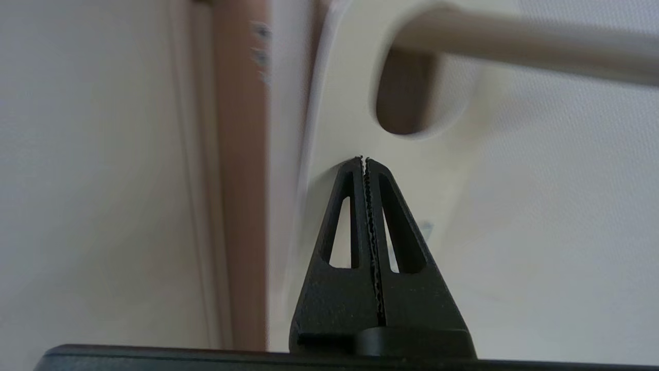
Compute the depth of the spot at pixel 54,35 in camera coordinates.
Estimated at 38 centimeters.
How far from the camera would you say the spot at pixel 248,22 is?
50 centimeters or so.
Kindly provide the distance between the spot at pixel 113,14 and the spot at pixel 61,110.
They're about 14 centimeters apart.
